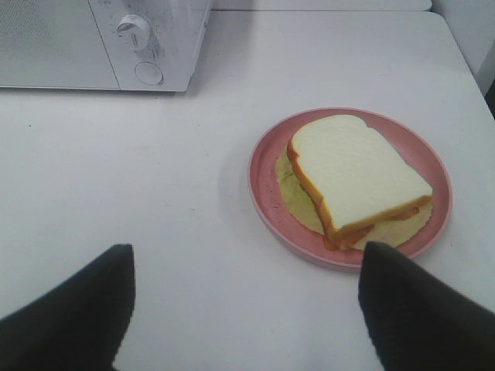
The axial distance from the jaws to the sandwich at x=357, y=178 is 249 mm.
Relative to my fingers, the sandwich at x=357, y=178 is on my right.
